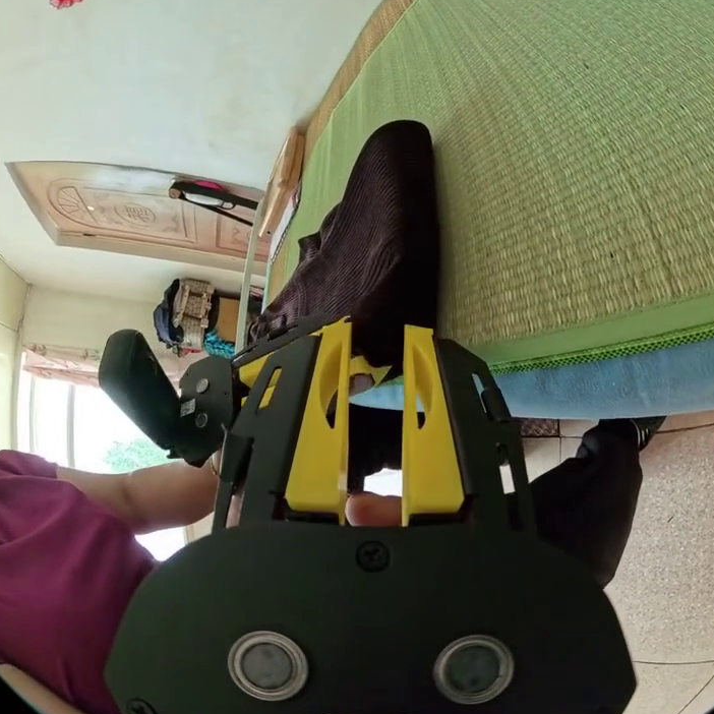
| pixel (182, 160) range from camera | 45 in |
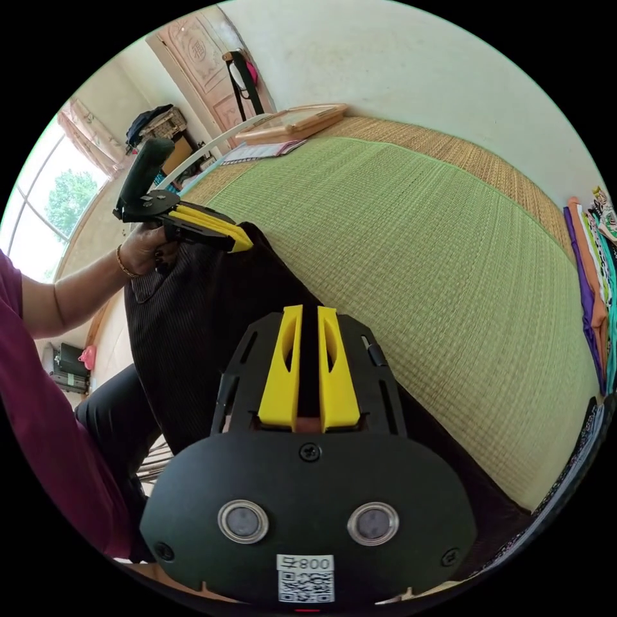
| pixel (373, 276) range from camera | 10 in |
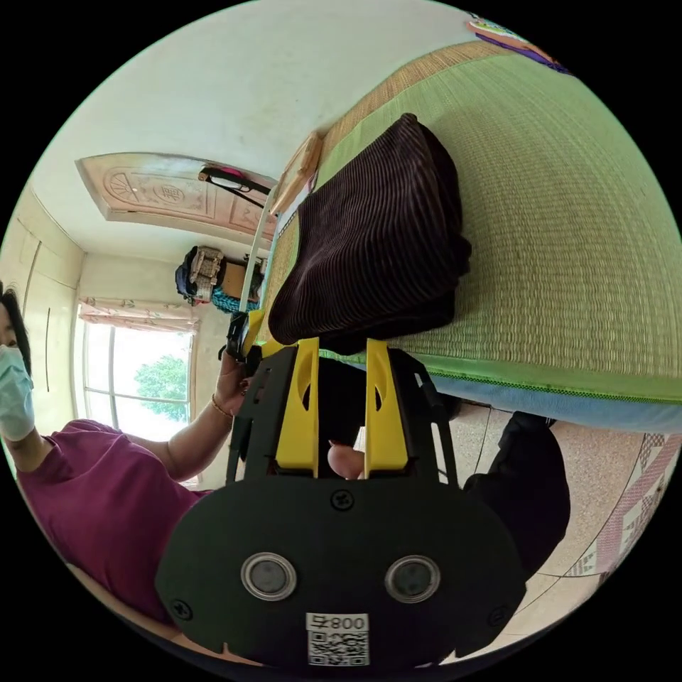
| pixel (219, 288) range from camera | 85 in |
